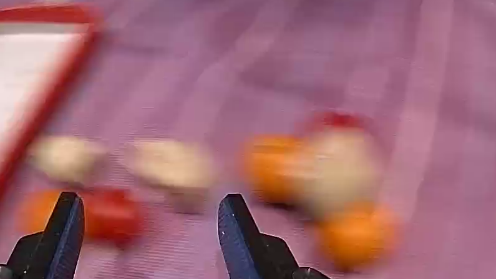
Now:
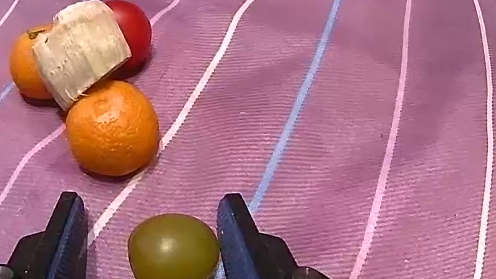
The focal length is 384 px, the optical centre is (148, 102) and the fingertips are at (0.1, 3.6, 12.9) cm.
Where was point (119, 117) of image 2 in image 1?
[373, 230]
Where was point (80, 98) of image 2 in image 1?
[340, 214]
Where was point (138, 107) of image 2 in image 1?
[383, 218]
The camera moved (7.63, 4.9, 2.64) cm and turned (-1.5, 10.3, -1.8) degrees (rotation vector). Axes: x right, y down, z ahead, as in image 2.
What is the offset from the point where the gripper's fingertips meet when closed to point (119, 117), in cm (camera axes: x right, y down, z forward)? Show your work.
In image 1: (373, 230)
Lens distortion: too large to triangulate
Depth ≈ 13.0 cm
Right of the camera = (x − centre x) × depth ÷ focal length = (119 − 148) × 13.0 ÷ 384 = -1.0 cm
Down from the camera = (y − centre y) × depth ÷ focal length = (117 − 102) × 13.0 ÷ 384 = 0.5 cm
Offset = (right, down, depth) − fingertips = (-1.0, 0.5, 13.0) − (0.1, 3.6, 12.9) = (-1.1, -3.1, 0.1) cm
If I closed now, would that point be between the fingertips? no
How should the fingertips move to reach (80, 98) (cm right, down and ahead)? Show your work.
In image 1: (340, 214)
Lens distortion: too large to triangulate
Depth ≈ 13.5 cm
Right of the camera = (x − centre x) × depth ÷ focal length = (80 − 148) × 13.5 ÷ 384 = -2.4 cm
Down from the camera = (y − centre y) × depth ÷ focal length = (98 − 102) × 13.5 ÷ 384 = -0.1 cm
Offset = (right, down, depth) − fingertips = (-2.4, -0.1, 13.5) − (0.1, 3.6, 12.9) = (-2.5, -3.7, 0.6) cm
If I closed now, would that point be between the fingertips? no
